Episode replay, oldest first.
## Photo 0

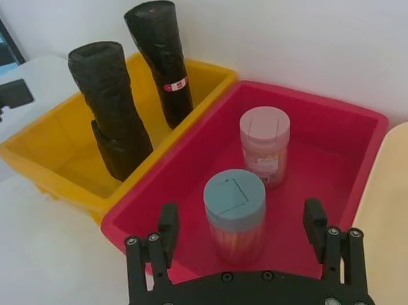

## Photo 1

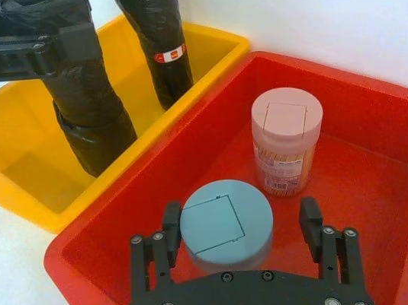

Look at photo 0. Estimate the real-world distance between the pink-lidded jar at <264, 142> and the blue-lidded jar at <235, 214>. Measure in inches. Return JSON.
{"value_in": 3.4}
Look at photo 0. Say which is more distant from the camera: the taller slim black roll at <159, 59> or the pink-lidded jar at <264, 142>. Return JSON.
{"value": "taller slim black roll"}
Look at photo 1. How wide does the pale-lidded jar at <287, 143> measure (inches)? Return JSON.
{"value_in": 1.8}
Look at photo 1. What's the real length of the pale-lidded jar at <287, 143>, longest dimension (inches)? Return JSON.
{"value_in": 3.5}
